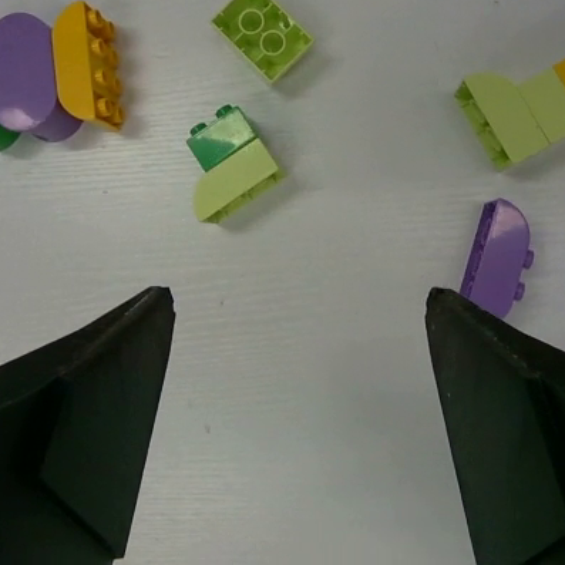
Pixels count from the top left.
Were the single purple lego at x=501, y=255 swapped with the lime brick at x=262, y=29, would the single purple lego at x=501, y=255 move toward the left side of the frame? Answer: yes
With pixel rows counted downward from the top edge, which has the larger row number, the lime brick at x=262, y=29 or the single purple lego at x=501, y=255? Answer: the single purple lego
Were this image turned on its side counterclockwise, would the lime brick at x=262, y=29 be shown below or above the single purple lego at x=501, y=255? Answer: below
